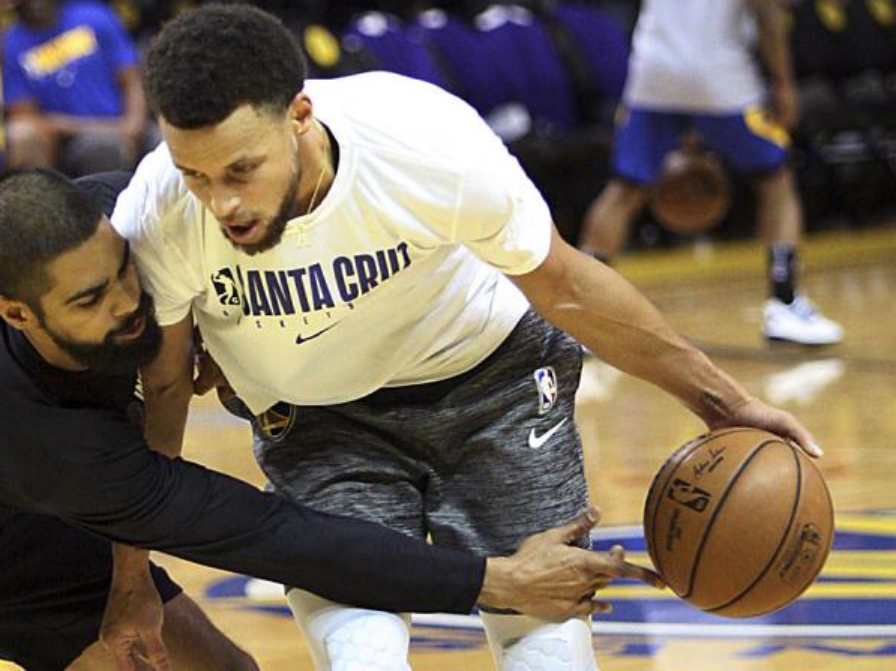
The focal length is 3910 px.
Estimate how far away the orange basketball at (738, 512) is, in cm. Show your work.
Endpoints: (642, 522), (835, 522)
Real size ≈ 29.9 cm
Apparent size = 835 - 642 = 193 px
Depth = focal length * real size / apparent size = 3910 * 29.9 / 193 = 605.7 cm
